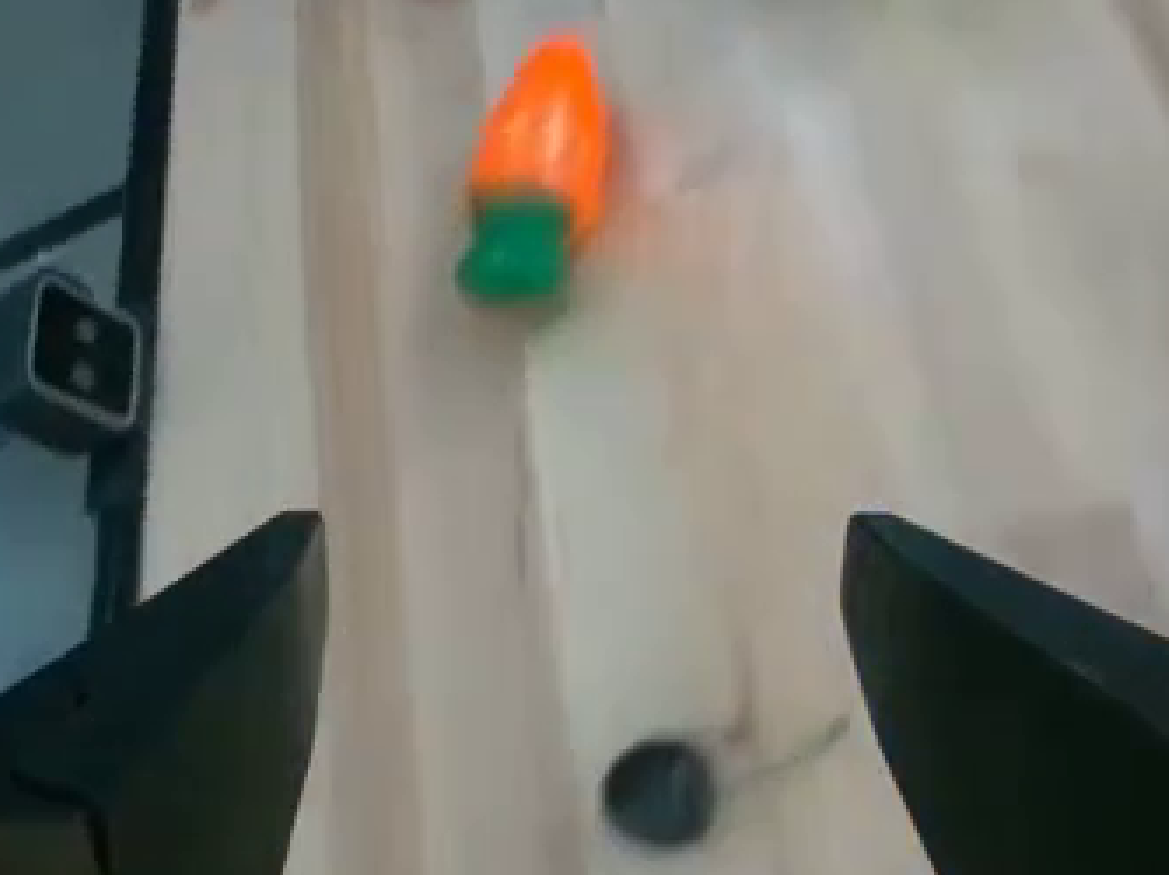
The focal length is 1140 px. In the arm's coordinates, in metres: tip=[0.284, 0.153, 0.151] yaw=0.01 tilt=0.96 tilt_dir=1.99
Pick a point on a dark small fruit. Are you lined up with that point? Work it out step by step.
Dark small fruit: pixel (656, 785)
Where the gripper would land if it went straight down: (951, 779)
Error right in the image ≈ -0.059 m
Error up in the image ≈ 0.001 m
Image right, in the arm's axes = (cos(yaw), sin(yaw)) = (cos(0.01), sin(0.01)) = (1.000, 0.010)
Image up, in the arm's axes = (-sin(yaw), cos(yaw)) = (-0.010, 1.000)
Move = error right × image right + error up × image up = -0.059 × (1.000, 0.010) + 0.001 × (-0.010, 1.000) = (-0.059, 0.000) m
Goal = tip + move = (0.284, 0.153) + (-0.059, 0.000) = (0.225, 0.153) m
Length of the move = √((-0.059)² + 0.000²) = 0.059 m
Lined up (within 0.02 m)? 0.059 ≥ 0.02, so no
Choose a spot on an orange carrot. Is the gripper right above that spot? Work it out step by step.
Orange carrot: pixel (537, 155)
Where the gripper would land if it went straight down: (951, 779)
Error right in the image ≈ -0.075 m
Error up in the image ≈ 0.167 m
Image right, in the arm's axes = (cos(yaw), sin(yaw)) = (cos(0.01), sin(0.01)) = (1.000, 0.010)
Image up, in the arm's axes = (-sin(yaw), cos(yaw)) = (-0.010, 1.000)
Move = error right × image right + error up × image up = -0.075 × (1.000, 0.010) + 0.167 × (-0.010, 1.000) = (-0.077, 0.166) m
Goal = tip + move = (0.284, 0.153) + (-0.077, 0.166) = (0.207, 0.319) m
Length of the move = √((-0.077)² + 0.166²) = 0.183 m
Lined up (within 0.02 m)? 0.183 ≥ 0.02, so no
